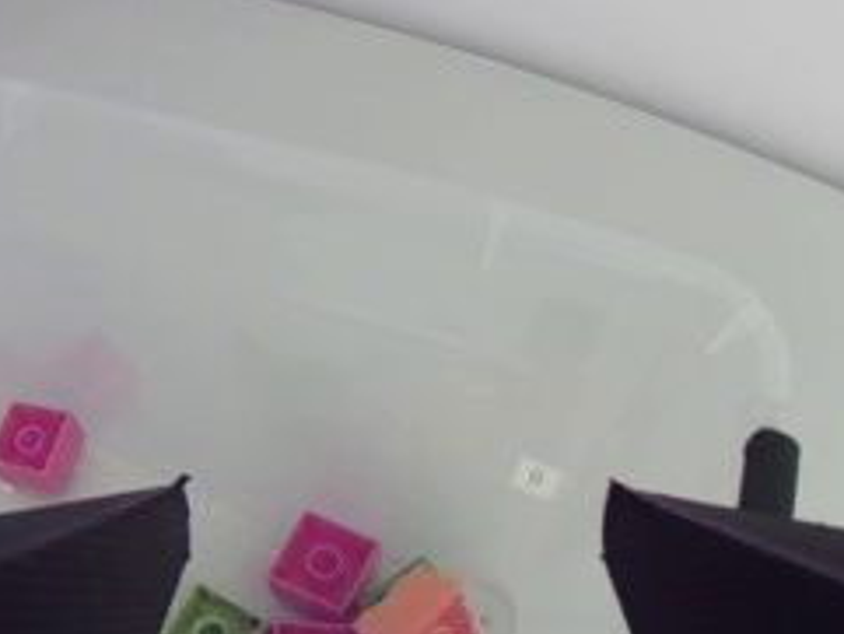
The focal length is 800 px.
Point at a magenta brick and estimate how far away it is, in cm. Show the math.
Position in the image: (323, 565)
Endpoints: (282, 548), (359, 583)
Span in pixels = sqrt((359 - 282)^2 + (583 - 548)^2) = 85 px
Real span ≈ 3.1 cm
Depth = focal length * real span / span in pixels = 800 * 3.1 / 85 = 29.2 cm
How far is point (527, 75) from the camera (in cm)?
50.2
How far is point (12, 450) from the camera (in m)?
0.308
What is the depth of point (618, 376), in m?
0.191
